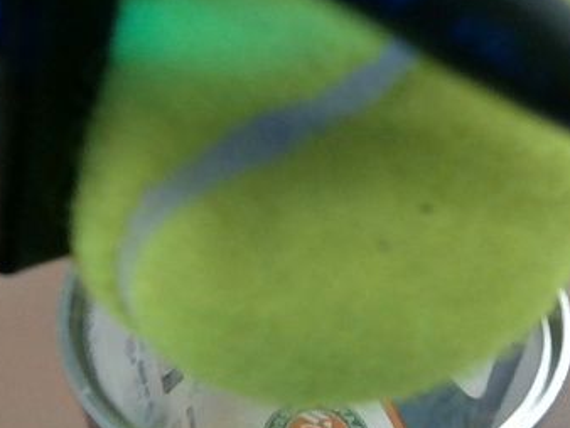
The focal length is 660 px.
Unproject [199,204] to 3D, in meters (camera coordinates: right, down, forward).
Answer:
(-0.010, -0.001, 0.077)

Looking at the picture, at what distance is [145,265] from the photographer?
0.269ft

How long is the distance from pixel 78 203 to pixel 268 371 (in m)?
0.032

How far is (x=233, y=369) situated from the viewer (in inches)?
3.37

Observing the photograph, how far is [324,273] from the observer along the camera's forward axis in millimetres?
78

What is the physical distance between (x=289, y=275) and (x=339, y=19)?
0.098 feet

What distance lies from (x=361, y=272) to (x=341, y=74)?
0.077ft

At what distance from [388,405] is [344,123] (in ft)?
0.364

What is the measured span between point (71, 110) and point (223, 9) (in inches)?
0.82

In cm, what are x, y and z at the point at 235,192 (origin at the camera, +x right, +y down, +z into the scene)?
(-0.5, -0.2, 7.6)

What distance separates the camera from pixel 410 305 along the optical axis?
8.0 centimetres

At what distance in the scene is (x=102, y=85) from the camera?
0.075m

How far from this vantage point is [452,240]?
0.254 ft

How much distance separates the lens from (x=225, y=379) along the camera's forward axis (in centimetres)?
8.7

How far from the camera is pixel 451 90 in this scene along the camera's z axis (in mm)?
71

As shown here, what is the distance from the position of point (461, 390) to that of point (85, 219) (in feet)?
0.318

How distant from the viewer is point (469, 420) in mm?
141

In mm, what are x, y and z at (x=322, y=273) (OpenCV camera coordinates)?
(5, 7, 78)
